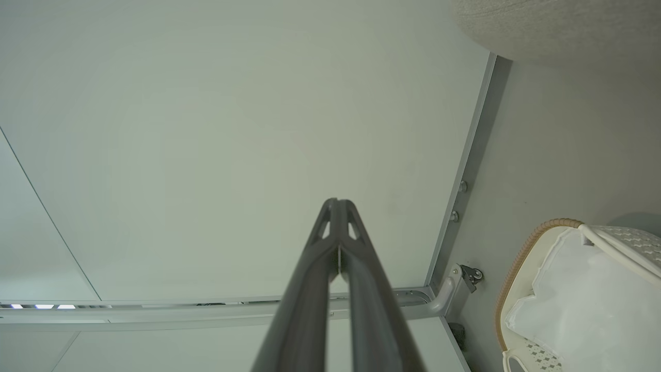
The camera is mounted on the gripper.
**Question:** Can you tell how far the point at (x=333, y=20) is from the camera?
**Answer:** 20.5 in

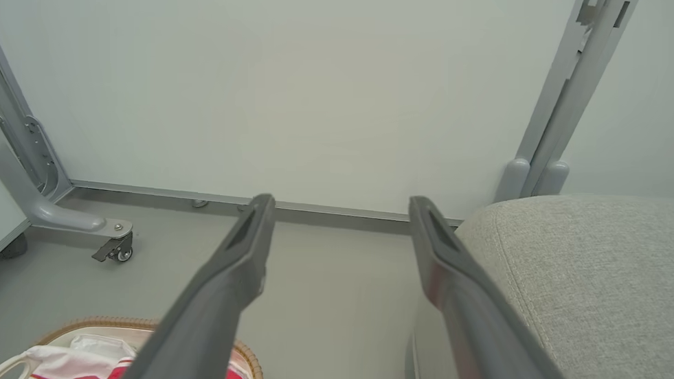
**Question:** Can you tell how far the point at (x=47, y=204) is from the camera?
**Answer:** 25.0 in

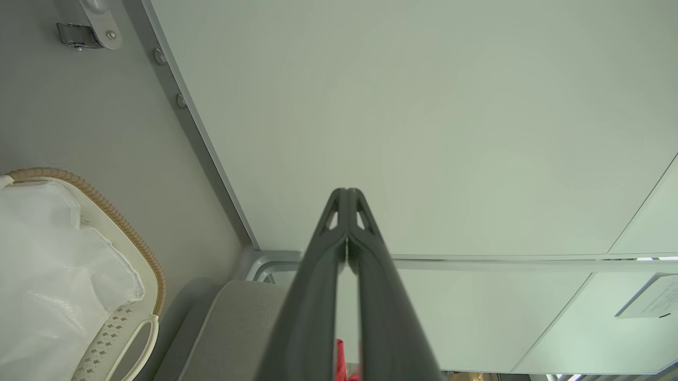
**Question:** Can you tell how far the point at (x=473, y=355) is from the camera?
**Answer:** 49.3 in

